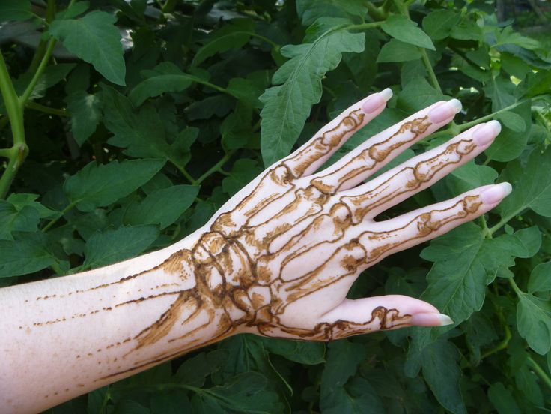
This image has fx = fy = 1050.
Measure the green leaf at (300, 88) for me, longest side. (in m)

0.090 meters.

